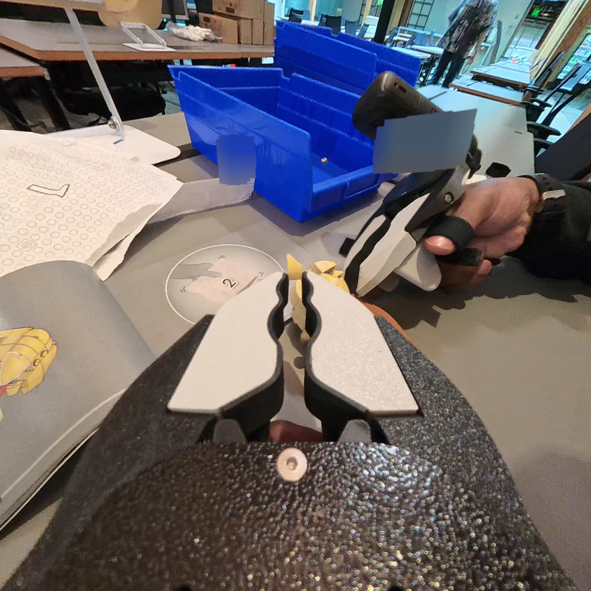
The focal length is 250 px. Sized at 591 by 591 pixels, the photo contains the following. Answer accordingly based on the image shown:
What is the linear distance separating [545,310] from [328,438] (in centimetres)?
28.3

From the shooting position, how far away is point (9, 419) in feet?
0.41

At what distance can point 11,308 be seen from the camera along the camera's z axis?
0.15 meters

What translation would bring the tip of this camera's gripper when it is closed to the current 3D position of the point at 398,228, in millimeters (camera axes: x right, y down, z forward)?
(80, -40, 46)

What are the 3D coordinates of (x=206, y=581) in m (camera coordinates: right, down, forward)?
(-0.013, 0.042, 0.036)

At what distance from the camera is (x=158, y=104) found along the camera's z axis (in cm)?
176.1

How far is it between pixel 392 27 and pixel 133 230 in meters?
7.31

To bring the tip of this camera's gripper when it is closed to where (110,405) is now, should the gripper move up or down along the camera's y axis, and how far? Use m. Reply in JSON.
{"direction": "down", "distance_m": 0.065}

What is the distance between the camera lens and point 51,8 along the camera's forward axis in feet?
4.65

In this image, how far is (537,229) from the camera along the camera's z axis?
0.809 ft

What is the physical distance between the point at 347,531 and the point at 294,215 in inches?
12.03

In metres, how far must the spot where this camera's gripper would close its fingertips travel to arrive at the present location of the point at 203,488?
0.11

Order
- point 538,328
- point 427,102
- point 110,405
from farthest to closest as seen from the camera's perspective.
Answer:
1. point 538,328
2. point 427,102
3. point 110,405

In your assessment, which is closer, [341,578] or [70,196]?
[341,578]

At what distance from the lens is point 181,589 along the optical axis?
0.118ft

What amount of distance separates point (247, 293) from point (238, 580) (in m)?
0.08

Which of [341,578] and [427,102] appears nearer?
[341,578]

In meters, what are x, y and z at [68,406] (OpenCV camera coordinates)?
(-0.112, 0.055, 0.123)

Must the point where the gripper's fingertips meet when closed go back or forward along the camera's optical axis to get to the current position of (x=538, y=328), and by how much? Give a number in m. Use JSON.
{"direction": "forward", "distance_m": 0.106}

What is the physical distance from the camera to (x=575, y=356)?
0.758 ft

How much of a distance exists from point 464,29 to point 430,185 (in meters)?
4.86

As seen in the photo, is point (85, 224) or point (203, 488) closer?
point (203, 488)

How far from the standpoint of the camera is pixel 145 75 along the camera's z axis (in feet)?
4.62

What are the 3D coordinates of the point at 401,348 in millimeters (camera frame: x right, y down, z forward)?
(35, 17, 80)

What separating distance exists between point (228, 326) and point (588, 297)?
425 mm

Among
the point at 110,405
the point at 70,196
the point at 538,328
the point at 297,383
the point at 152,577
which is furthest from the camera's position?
the point at 538,328

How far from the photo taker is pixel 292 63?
0.57 metres
